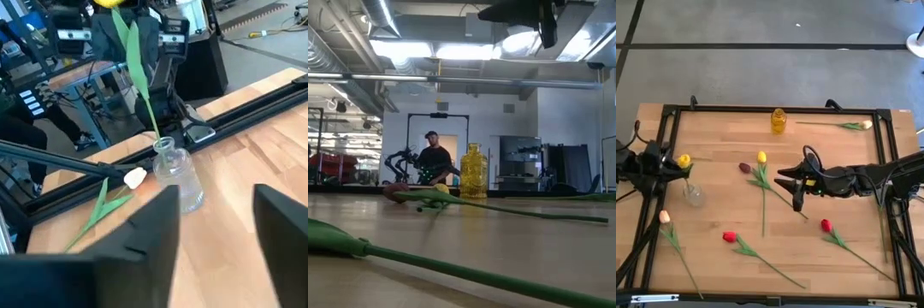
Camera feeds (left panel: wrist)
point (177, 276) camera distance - 382 mm
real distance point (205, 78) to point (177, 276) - 2481 mm
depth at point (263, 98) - 639 mm
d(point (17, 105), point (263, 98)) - 1697 mm
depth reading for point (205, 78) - 2643 mm
